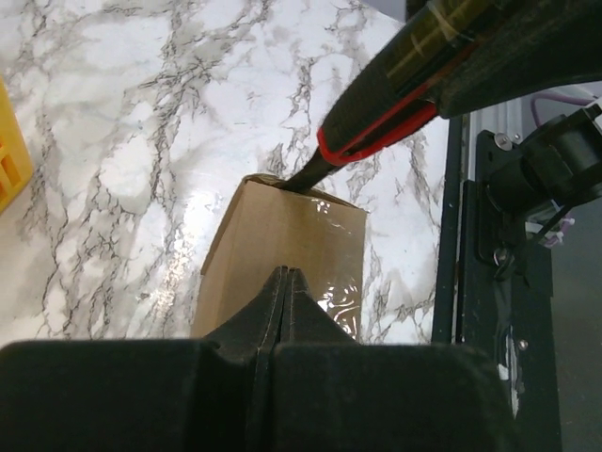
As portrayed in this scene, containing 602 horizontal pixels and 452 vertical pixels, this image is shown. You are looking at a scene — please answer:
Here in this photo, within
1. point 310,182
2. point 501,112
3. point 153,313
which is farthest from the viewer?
point 501,112

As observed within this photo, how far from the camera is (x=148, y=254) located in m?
0.317

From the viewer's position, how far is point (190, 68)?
402 millimetres

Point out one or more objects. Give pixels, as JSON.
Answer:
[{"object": "red band", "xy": [388, 138]}]

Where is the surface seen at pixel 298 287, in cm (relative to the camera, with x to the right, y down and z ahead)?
(-0.2, 1.8, 11.8)

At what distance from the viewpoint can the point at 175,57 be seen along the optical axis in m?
0.401

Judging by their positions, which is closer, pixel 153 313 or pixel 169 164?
pixel 153 313

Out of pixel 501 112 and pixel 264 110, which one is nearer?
pixel 264 110

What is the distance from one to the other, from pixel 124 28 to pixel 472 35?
1.391ft

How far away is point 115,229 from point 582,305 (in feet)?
1.762

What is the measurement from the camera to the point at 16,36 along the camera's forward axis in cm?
35.2

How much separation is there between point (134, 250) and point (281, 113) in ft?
0.716

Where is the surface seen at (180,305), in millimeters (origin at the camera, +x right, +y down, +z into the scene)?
(-104, 63, 311)

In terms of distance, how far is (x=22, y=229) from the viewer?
294mm

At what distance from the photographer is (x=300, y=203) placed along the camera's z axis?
165mm

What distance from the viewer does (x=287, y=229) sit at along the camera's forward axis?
16.0 cm

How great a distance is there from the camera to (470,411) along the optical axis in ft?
0.098

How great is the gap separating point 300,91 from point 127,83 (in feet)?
0.619
